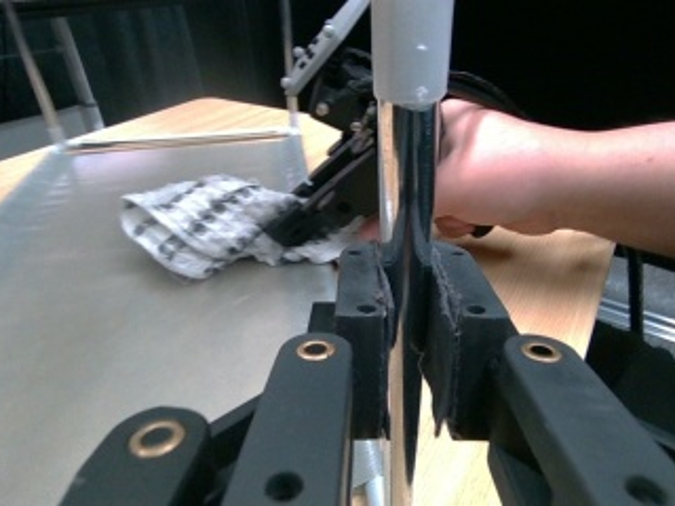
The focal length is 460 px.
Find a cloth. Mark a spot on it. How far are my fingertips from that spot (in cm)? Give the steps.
Where the fingertips would meet: at (396, 284), depth ~ 11.4 cm
Cloth: at (197, 222), depth ~ 30.6 cm
Forward = object depth - fingertip depth = 30.6 - 11.4 = 19.2 cm
Right of the fingertips ~ -11.7 cm
Down from the fingertips ~ -2.9 cm
Straight-line distance = sqrt(forward**2 + right**2 + down**2) = sqrt(19.2**2 + (-11.7)**2 + (-2.9)**2) = 22.7 cm
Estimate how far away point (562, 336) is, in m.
0.260
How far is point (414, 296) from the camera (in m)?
0.094
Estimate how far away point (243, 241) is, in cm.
31.6
